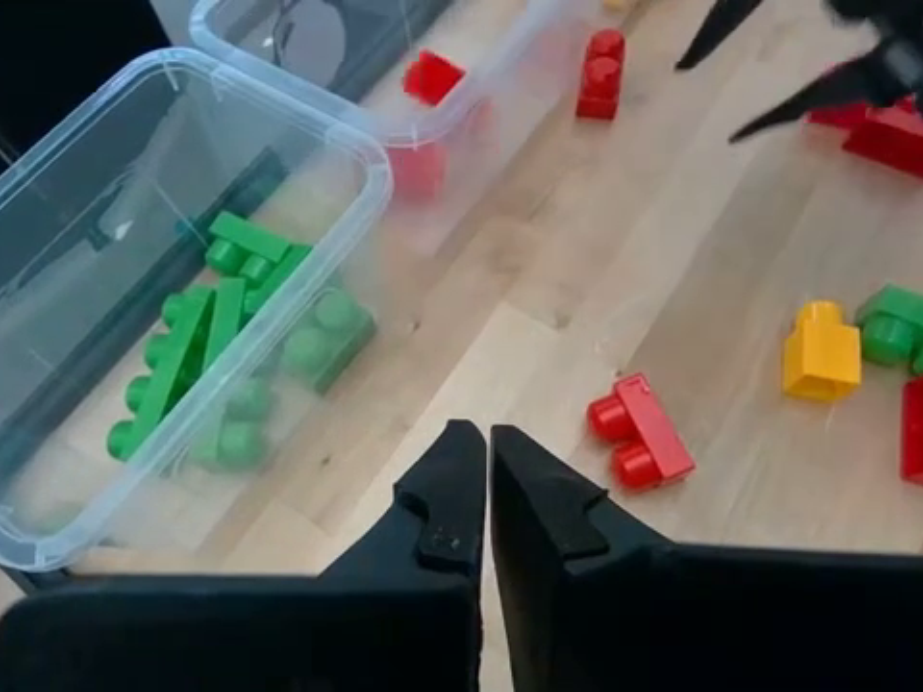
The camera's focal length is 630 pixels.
To keep the yellow block @ [823, 339] in the shot while discarding one half, right or left, which half goes?
Answer:
left
Which side of the green block @ [918, 329] would you tap to send it away from the middle of the picture, left or right?
Answer:
left
Panning which way, left or right, would bring the green block @ [918, 329] through the centre of the view before it exits?
Answer:
right
